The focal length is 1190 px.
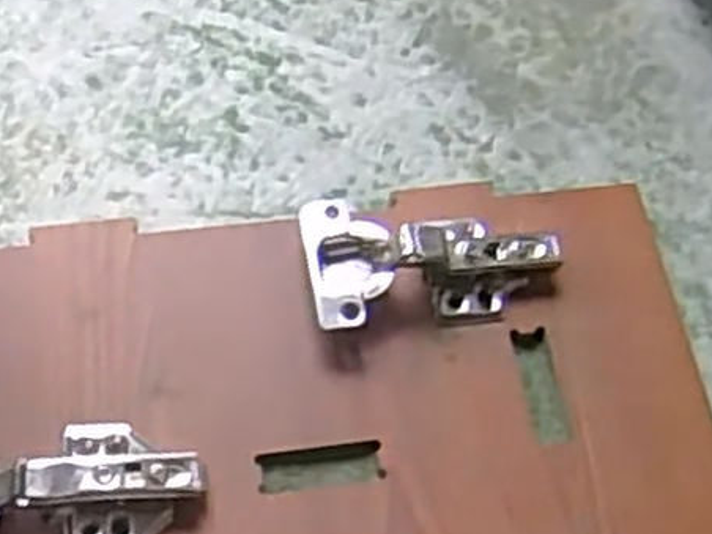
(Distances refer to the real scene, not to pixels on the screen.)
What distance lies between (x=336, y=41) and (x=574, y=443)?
23.1 cm

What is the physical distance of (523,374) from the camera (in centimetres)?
53.3

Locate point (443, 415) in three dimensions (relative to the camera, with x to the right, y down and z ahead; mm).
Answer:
(37, 63, 517)

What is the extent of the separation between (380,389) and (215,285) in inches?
3.36

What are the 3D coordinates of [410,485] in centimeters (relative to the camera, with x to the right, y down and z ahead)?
(2.2, 9.1, 50.3)

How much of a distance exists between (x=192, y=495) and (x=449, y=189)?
0.190 m

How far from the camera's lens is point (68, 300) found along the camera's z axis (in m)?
0.514

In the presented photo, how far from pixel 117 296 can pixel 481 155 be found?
193 mm

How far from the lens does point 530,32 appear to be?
61.3cm

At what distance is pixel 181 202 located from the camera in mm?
563

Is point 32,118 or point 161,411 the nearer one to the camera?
point 161,411

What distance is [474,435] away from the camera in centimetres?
51.8

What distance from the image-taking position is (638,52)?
615 millimetres

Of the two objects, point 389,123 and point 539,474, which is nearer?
point 539,474

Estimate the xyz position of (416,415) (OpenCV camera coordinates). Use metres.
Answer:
(0.025, 0.063, 0.513)

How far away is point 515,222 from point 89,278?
0.643 ft

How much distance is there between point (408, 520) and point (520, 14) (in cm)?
27.0

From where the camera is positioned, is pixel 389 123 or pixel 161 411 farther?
pixel 389 123

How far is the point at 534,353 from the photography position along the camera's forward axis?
0.536m

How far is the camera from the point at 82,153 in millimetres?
566

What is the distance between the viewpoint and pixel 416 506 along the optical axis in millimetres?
501
